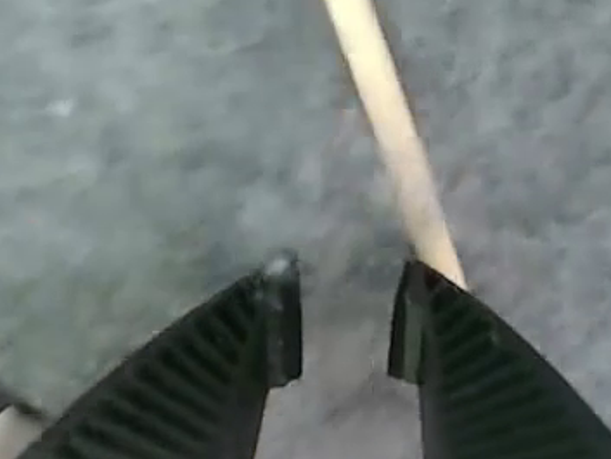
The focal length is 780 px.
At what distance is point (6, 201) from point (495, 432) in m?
0.083

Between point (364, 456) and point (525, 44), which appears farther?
point (364, 456)

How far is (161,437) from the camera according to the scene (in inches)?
3.74

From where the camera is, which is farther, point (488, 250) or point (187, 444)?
point (488, 250)

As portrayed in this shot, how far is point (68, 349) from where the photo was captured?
142 millimetres

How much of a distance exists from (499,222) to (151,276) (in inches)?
2.34

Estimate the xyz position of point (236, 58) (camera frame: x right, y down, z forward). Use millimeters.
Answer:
(-10, -26, 117)

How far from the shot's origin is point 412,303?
4.68 inches

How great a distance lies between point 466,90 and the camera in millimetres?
121

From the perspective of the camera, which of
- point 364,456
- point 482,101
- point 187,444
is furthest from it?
point 364,456

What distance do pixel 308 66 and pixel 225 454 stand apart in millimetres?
57

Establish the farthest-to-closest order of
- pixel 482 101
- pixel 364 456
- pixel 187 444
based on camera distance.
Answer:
1. pixel 364 456
2. pixel 482 101
3. pixel 187 444

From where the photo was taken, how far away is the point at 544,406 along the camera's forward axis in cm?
9.8

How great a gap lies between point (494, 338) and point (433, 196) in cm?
2.9

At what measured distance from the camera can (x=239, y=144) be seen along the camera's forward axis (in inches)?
4.86

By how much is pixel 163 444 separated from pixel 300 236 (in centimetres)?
4.7

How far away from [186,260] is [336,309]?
0.090 ft

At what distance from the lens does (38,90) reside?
120mm

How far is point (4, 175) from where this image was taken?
0.126 metres

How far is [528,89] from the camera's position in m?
0.121

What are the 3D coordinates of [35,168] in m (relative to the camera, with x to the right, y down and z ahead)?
(-0.043, -0.010, 0.126)

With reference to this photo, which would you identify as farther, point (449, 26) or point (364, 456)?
point (364, 456)

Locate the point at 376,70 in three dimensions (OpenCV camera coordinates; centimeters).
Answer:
(1.1, -2.4, 11.9)
